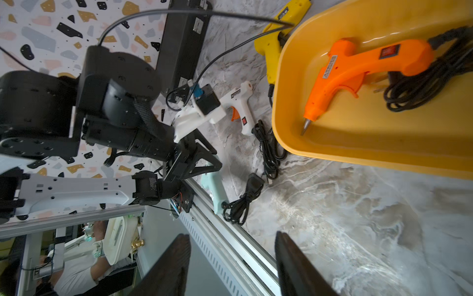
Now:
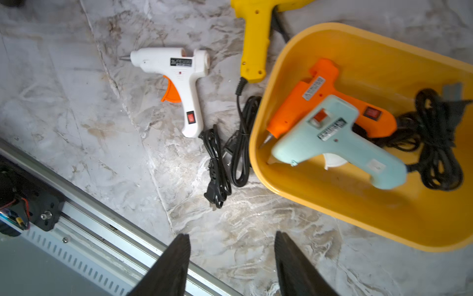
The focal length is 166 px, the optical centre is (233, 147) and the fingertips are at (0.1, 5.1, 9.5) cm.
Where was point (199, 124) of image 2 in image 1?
[250, 124]
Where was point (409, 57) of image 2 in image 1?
out of view
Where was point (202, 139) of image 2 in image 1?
[252, 132]
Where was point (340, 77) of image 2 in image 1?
[357, 45]
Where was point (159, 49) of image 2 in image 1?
[226, 93]
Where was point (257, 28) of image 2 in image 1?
[270, 52]
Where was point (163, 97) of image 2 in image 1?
[232, 118]
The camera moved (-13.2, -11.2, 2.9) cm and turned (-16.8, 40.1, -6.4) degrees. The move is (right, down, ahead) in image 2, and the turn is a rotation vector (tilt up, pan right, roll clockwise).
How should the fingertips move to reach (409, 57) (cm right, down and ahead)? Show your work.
Match in image 1: out of view, so can't triangulate
Estimated depth: about 15.8 cm
Right of the camera: about 16.9 cm
Down from the camera: about -8.0 cm
Offset = (right, down, depth) - fingertips = (16.9, -8.0, 15.8) - (0.1, 5.1, 9.5) = (16.8, -13.1, 6.3) cm
Would closing now pinch that exact spot? no
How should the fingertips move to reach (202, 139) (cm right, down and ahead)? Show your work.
Match in image 1: (252, 132)
Lens distortion: small
Without the rotation = (252, 132) rotated by (16.8, -40.1, 6.4) degrees = (124, 64)
Shift in x = 124 - 202 = -78 px
Pixels from centre = 124 - 233 = -109 px
Depth = (focal length * move right - pixels from centre * move ahead) / shift = (166 * (-13.2) - (-109) * 2.9) / (-78) = (-2191.2 - (-316.1)) / (-78) = -1875.1 / (-78) = 24.0 cm
Right of the camera: about -4.4 cm
Down from the camera: about -1.0 cm
Offset = (right, down, depth) - fingertips = (-4.4, -1.0, 24.0) - (0.1, 5.1, 9.5) = (-4.5, -6.1, 14.5) cm
Would closing now pinch that exact spot? no
